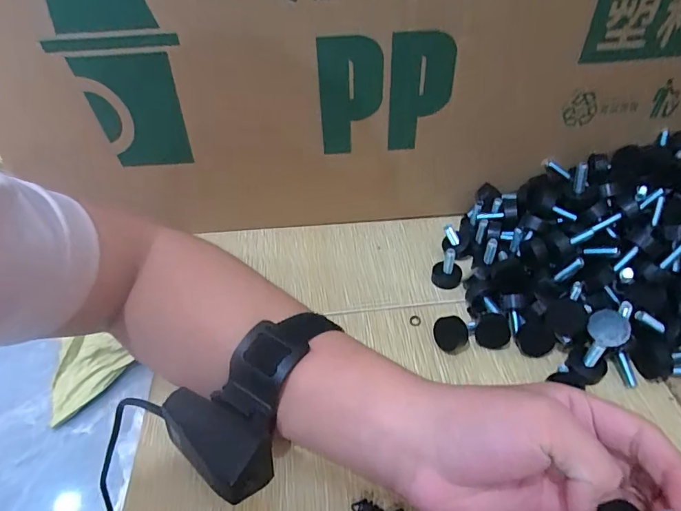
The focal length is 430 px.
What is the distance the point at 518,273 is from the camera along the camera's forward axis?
333 mm

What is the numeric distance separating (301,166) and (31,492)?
3.500 feet

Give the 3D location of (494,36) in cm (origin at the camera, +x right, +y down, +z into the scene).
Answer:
(11.2, -16.0, 31.6)

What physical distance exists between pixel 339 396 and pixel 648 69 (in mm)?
353

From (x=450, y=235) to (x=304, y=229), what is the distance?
0.464 ft

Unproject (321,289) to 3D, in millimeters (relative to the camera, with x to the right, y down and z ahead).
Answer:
(-17, 30, 379)

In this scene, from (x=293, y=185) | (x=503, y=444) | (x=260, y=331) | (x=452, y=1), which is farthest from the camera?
(x=293, y=185)

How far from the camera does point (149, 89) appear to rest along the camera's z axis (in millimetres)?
327

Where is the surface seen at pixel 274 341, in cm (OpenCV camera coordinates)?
(-3.8, 5.0, 25.0)

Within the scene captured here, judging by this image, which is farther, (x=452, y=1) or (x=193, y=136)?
(x=193, y=136)

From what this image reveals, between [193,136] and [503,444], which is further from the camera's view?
[193,136]

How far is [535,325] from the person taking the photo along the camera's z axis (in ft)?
1.028

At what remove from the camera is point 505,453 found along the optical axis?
188 mm

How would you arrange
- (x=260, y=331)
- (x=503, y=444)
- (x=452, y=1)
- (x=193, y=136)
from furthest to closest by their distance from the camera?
(x=193, y=136) > (x=452, y=1) > (x=260, y=331) > (x=503, y=444)

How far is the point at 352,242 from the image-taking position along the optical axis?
1.358ft

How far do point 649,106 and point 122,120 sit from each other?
0.435m

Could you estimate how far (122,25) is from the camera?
0.298 metres

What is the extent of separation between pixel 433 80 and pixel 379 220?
0.141 m

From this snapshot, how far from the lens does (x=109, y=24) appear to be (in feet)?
0.974

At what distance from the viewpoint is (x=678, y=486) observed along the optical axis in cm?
18.2

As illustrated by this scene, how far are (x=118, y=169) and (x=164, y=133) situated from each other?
54mm

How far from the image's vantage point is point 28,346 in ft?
3.750

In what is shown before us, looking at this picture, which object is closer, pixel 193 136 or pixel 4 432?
pixel 193 136
